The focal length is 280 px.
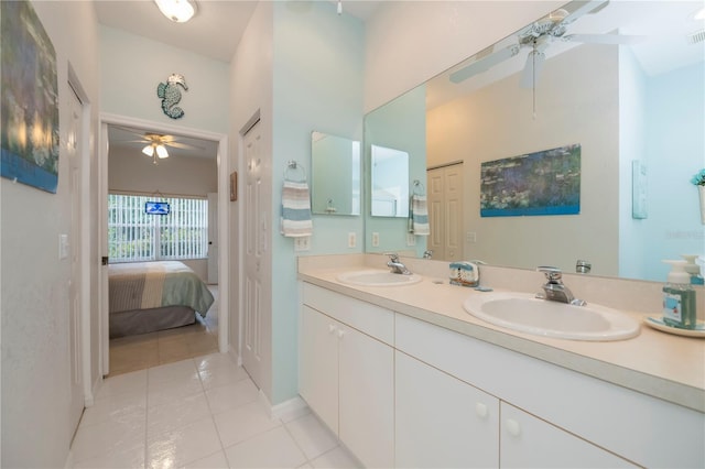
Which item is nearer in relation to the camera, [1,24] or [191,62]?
[1,24]

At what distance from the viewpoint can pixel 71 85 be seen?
1.62 m

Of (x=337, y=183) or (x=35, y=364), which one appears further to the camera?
(x=337, y=183)

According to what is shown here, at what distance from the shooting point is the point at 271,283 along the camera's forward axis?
1769 millimetres

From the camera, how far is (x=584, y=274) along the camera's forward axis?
42.8 inches

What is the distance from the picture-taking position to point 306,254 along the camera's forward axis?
1.89m

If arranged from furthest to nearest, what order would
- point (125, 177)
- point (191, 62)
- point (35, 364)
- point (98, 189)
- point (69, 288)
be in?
point (125, 177) > point (191, 62) > point (98, 189) > point (69, 288) > point (35, 364)

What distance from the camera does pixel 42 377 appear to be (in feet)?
3.34

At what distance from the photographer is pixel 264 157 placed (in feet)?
6.19

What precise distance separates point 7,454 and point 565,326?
5.70 feet

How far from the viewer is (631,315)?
925 millimetres

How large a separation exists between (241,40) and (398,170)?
174cm

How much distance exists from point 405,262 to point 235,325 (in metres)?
1.73

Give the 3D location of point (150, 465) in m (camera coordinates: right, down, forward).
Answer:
(-1.02, 1.17, 1.43)

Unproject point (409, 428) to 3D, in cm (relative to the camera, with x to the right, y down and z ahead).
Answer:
(21, 73, 105)

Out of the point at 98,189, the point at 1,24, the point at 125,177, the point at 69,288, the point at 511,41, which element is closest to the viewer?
the point at 1,24

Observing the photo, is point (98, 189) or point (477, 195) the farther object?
point (98, 189)

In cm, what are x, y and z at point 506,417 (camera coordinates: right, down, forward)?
(42, 50, 77)

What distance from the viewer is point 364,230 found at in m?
2.17

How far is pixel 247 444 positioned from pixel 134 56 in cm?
299

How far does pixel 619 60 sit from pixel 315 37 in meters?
1.67

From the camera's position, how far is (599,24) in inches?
41.9

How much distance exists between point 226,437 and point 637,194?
225 centimetres
